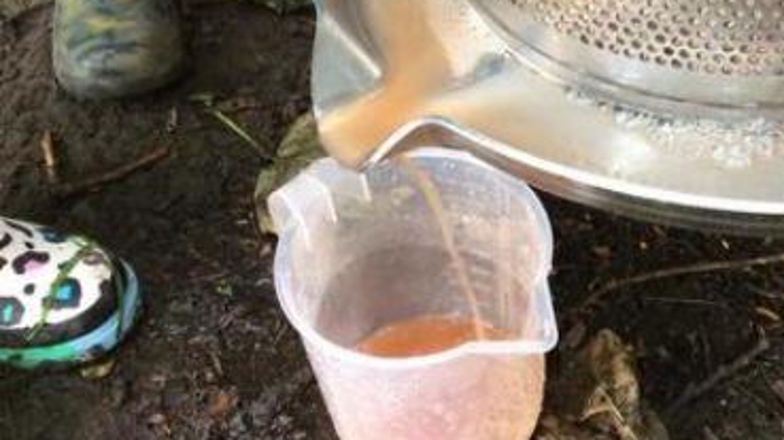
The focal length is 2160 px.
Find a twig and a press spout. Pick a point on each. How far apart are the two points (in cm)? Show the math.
Twig: at (689, 273), depth ≈ 116.8 cm
Press spout: at (377, 128), depth ≈ 86.9 cm
Offset across the image ≈ 17.1 cm
Depth offset = 116.8 − 86.9 = 29.9 cm
Straight-line distance = √(offset across the image² + depth offset²) = √(17.1² + 29.9²) = 34.4 cm
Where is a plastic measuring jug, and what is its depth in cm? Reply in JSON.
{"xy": [419, 315], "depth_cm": 113.9}
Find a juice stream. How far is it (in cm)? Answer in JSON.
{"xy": [447, 239], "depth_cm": 112.3}
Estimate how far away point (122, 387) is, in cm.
113.9
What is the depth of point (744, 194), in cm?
84.6
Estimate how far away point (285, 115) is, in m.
1.275
